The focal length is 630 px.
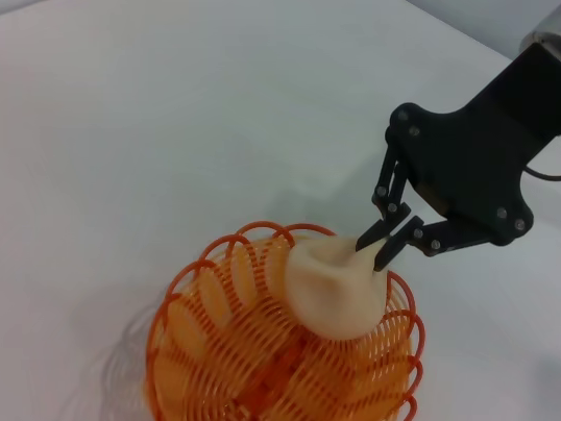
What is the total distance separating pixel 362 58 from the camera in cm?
69.4

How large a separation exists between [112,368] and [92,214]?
0.108m

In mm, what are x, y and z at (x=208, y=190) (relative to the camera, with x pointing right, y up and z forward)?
(-52, 15, 452)

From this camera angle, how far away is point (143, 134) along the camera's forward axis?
1.539 feet

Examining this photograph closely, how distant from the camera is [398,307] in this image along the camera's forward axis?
0.411 meters

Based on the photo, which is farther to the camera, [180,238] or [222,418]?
[180,238]

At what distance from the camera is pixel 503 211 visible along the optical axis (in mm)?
309

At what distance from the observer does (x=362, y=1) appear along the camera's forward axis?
812mm

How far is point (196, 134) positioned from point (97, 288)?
0.560ft

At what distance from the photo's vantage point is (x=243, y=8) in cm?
67.4

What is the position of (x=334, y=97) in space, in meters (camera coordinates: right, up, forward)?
(0.052, 0.110, 0.612)

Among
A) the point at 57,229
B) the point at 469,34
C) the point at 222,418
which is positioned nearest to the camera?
the point at 222,418

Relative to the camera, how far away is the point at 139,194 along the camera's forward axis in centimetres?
42.5

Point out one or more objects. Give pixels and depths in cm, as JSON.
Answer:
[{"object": "pastry", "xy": [337, 297], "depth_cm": 32.4}, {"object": "basket", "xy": [180, 365], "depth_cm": 32.3}]

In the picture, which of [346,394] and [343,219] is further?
[343,219]

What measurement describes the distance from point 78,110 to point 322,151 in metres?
0.200

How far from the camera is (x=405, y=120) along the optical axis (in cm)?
32.2

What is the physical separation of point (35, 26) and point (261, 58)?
0.667ft
